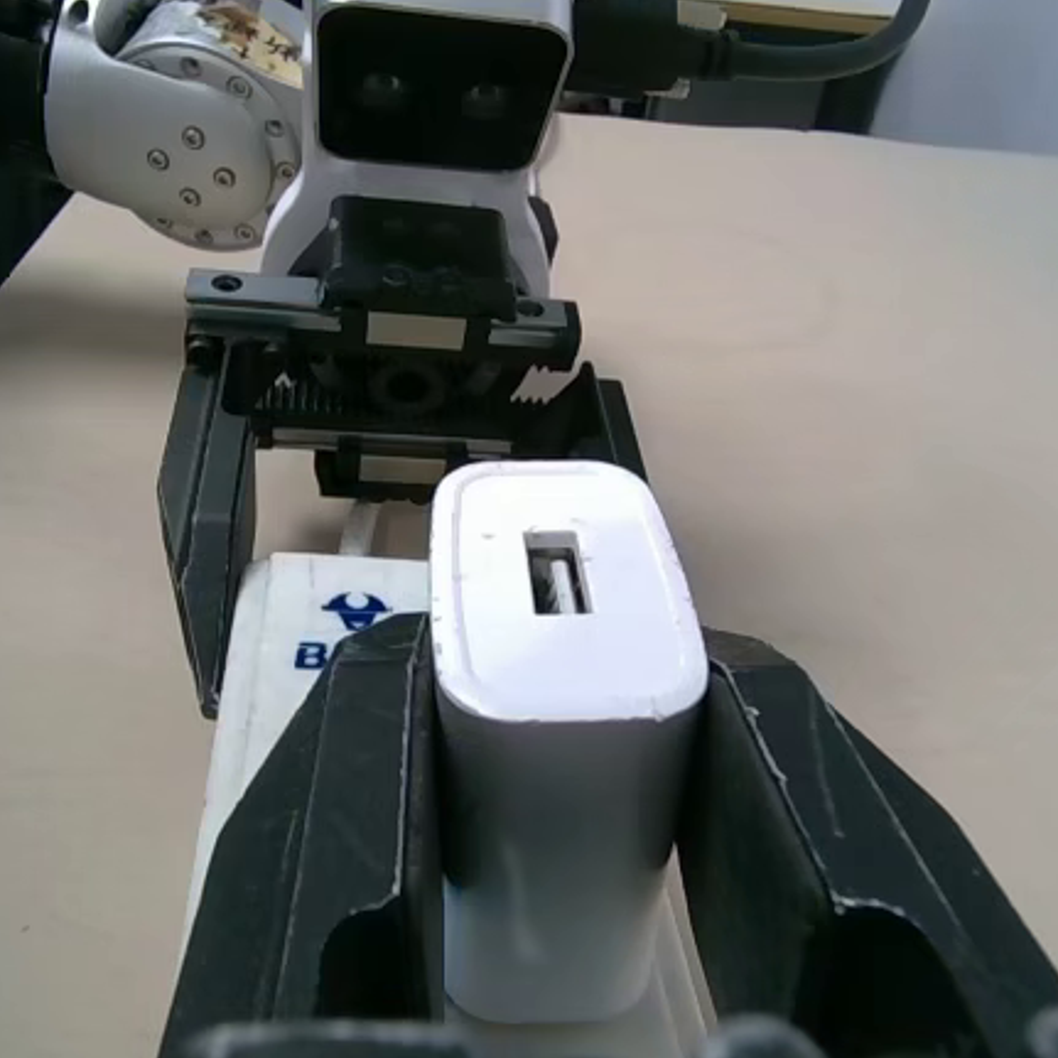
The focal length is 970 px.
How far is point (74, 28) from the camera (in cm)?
24.6
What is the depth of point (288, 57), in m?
0.246
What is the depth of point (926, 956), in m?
0.059
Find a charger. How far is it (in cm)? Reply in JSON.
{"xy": [565, 627], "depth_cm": 8.3}
